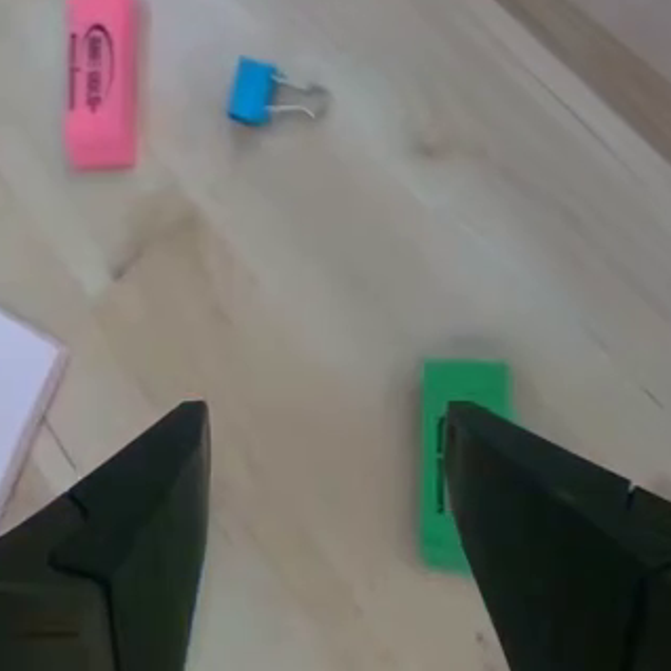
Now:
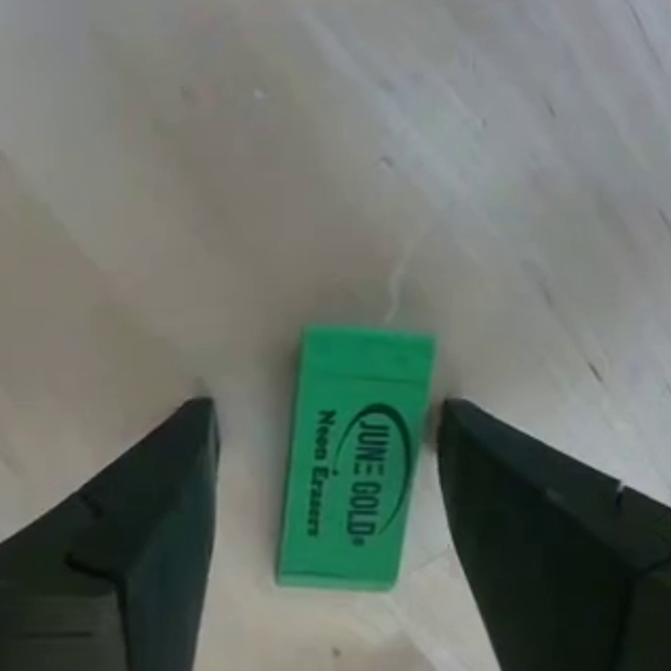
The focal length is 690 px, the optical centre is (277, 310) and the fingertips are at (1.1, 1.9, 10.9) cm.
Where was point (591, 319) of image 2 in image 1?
[638, 358]
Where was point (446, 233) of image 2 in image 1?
[516, 302]
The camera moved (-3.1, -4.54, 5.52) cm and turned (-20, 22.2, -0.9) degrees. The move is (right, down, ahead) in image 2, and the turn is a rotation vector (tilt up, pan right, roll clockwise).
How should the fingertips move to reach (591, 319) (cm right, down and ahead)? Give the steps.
Match in image 1: (638, 358)
Lens distortion: small
Corrected for the turn = (638, 358) rotated by (20, -22.2, 0.9) degrees = (348, 121)
Shift in x = 348 - 591 = -243 px
Pixels from centre = 348 - 277 = 71 px
Depth = (focal length * move right - pixels from centre * move ahead) / shift = (690 * (-3.1) - 71 * 5.52) / (-243) = (-2139 - 391.92) / (-243) = -2530.92 / (-243) = 10.4 cm
Right of the camera = (x - centre x) * depth / focal length = (591 - 277) * 10.4 / 690 = 4.7 cm
Down from the camera = (y - centre y) * depth / focal length = (319 - 310) * 10.4 / 690 = 0.1 cm
From the fingertips = (right, down, depth) - fingertips = (4.7, 0.1, 10.4) - (1.1, 1.9, 10.9) = (3.6, -1.8, -0.5) cm
Would closing now pinch that exact spot? maybe
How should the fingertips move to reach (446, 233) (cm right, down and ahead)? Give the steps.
Match in image 1: (516, 302)
Lens distortion: small
Corrected for the turn = (516, 302) rotated by (20, -22.2, 0.9) degrees = (245, 56)
Shift in x = 245 - 446 = -201 px
Pixels from centre = 245 - 277 = -32 px
Depth = (focal length * move right - pixels from centre * move ahead) / shift = (690 * (-3.1) - (-32) * 5.52) / (-201) = (-2139 - (-176.64)) / (-201) = -1962.36 / (-201) = 9.8 cm
Right of the camera = (x - centre x) * depth / focal length = (446 - 277) * 9.8 / 690 = 2.4 cm
Down from the camera = (y - centre y) * depth / focal length = (233 - 310) * 9.8 / 690 = -1.1 cm
From the fingertips = (right, down, depth) - fingertips = (2.4, -1.1, 9.8) - (1.1, 1.9, 10.9) = (1.3, -3.0, -1.1) cm
Would closing now pinch that exact spot? no
